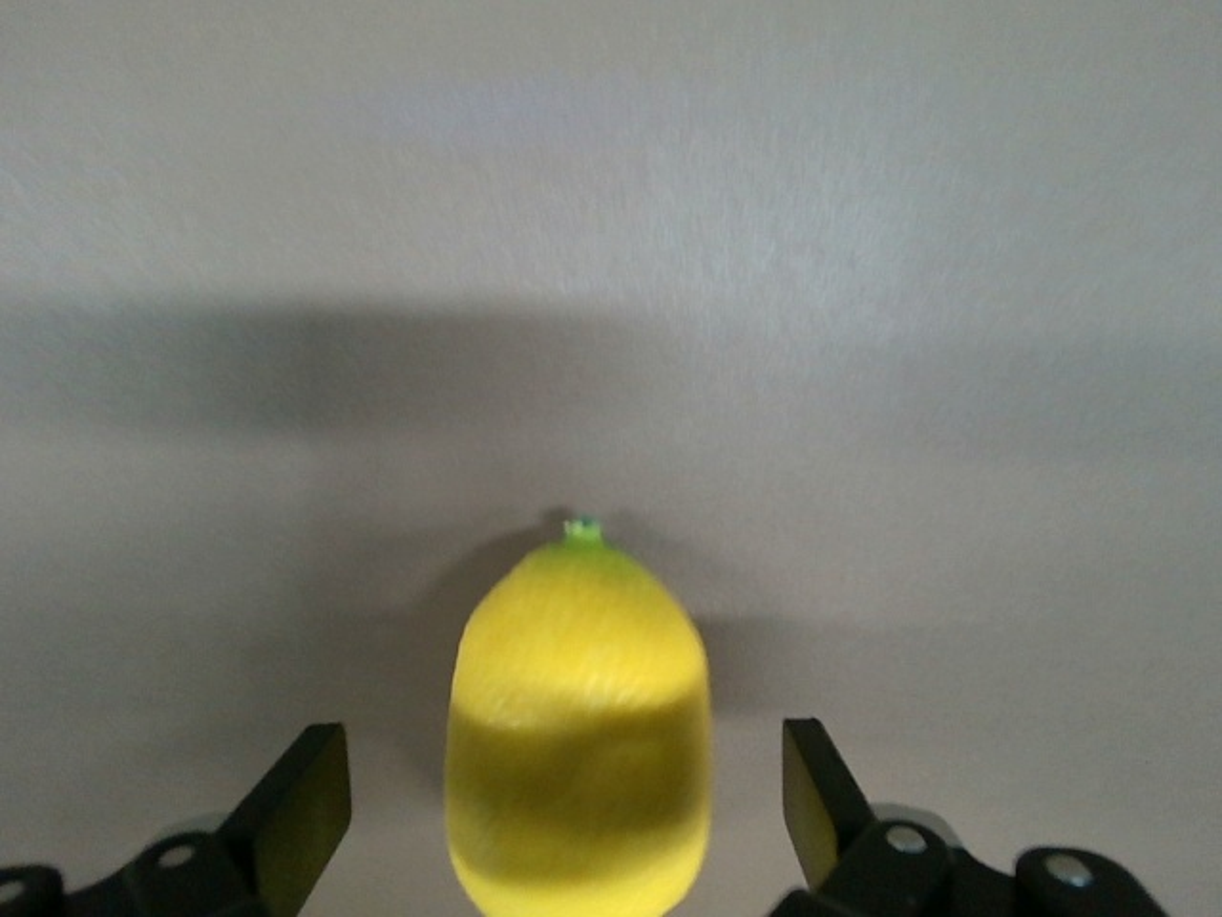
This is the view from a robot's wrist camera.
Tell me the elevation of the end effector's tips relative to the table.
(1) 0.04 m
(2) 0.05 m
(1)
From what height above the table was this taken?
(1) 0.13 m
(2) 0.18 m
(2)
